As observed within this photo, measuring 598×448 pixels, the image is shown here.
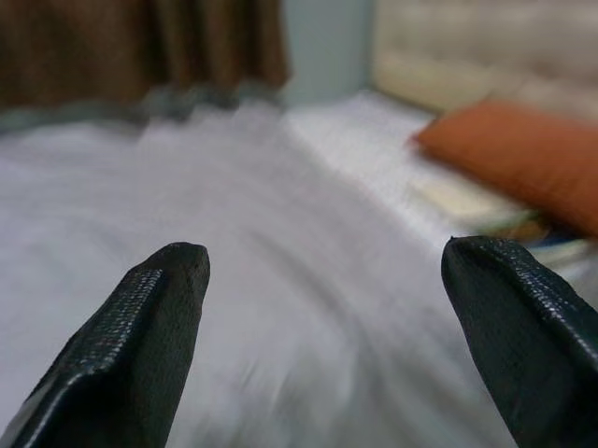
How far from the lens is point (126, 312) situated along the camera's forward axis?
0.215ft

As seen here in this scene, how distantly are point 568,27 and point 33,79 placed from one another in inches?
48.06

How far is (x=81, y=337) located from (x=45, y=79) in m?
1.11

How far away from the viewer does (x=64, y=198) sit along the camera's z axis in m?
0.79

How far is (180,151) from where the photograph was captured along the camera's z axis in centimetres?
92.3

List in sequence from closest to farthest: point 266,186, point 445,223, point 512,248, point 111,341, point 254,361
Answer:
point 111,341, point 512,248, point 254,361, point 445,223, point 266,186

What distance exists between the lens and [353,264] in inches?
22.30

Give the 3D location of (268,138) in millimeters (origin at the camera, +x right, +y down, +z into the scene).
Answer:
(-79, -221, 972)

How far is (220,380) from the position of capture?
0.36 metres

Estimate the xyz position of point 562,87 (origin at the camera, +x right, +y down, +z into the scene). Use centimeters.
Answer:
(57.2, -29.8, 81.0)

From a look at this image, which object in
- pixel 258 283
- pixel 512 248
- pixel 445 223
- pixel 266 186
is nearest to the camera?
pixel 512 248

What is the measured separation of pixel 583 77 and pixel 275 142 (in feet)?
2.26

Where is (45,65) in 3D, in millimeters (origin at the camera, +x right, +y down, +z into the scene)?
(-617, -387, 915)

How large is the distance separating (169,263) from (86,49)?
103.1 cm

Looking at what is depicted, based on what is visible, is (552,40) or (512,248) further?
(552,40)

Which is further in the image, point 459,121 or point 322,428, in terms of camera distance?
point 459,121

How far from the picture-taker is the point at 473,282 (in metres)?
0.09

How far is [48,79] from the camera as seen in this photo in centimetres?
93.1

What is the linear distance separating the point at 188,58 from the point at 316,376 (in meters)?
0.92

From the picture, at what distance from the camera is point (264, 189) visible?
0.78m

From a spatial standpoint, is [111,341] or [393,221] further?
[393,221]

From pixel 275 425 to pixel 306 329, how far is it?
0.332ft

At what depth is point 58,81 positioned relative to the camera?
95.1cm
